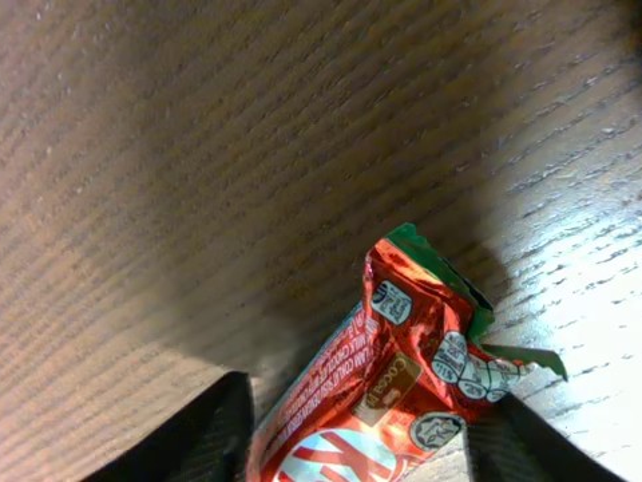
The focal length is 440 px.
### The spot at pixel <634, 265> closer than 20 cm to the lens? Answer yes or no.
Yes.

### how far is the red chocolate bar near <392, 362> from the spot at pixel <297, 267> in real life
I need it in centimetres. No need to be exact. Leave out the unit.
3

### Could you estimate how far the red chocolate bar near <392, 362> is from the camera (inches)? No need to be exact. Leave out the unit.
3

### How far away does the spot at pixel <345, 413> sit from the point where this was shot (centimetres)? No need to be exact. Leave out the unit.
7

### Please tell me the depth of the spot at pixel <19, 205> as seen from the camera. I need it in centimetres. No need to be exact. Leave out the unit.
10

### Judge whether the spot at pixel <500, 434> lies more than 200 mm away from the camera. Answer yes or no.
No.

